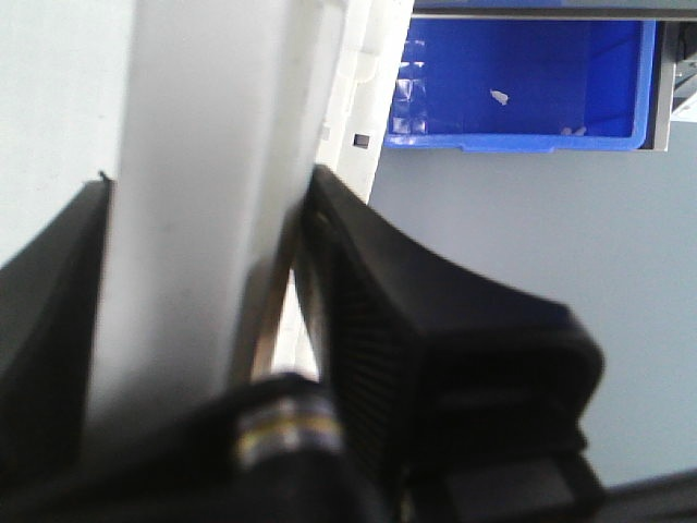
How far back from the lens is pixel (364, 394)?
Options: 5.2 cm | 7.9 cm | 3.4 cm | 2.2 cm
7.9 cm
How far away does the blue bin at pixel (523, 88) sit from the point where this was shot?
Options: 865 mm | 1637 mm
865 mm
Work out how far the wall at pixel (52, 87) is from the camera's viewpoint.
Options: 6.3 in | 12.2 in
12.2 in
